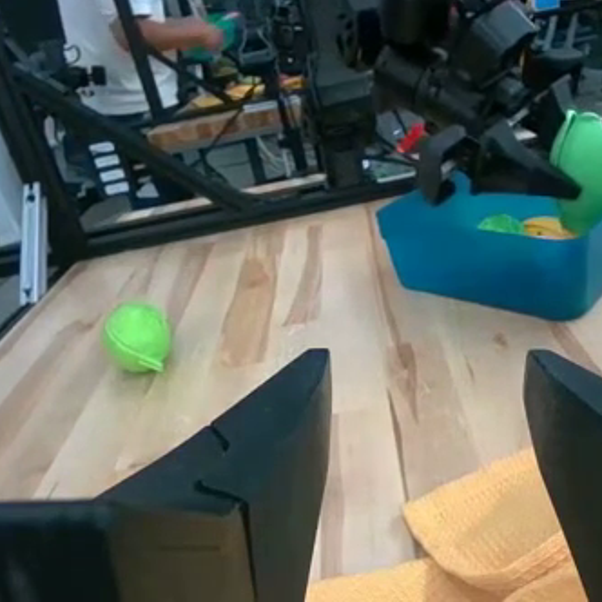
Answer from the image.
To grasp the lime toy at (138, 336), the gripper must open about 4.8 cm.
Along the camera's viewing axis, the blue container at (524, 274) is 41.9 cm out.
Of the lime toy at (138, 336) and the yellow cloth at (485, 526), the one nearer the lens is the yellow cloth.
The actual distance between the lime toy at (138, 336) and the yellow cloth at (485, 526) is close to 31.1 cm.
